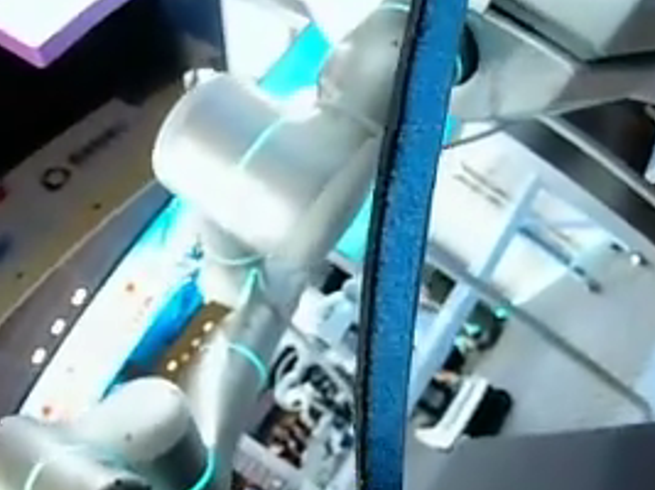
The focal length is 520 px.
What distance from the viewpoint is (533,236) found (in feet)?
10.457

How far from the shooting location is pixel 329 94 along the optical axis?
1.512 feet

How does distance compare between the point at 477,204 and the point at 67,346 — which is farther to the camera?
the point at 67,346

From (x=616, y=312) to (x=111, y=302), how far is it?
18.128ft

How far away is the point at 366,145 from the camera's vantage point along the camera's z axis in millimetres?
438

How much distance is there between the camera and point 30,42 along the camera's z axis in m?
1.896

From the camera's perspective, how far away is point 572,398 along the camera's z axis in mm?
2258

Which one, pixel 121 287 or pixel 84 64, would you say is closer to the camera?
pixel 84 64

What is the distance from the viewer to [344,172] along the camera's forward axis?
16.80 inches

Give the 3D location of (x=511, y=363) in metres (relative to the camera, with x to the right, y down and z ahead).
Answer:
(1.325, 0.846, 3.511)

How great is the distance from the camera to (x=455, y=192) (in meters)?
4.177

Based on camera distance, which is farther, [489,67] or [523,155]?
[523,155]

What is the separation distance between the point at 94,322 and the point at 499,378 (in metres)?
4.759

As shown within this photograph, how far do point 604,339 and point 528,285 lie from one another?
149.0cm

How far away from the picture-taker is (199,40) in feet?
16.069

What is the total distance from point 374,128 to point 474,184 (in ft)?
11.983

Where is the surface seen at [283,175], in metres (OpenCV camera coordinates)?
(-0.036, -0.057, 0.418)
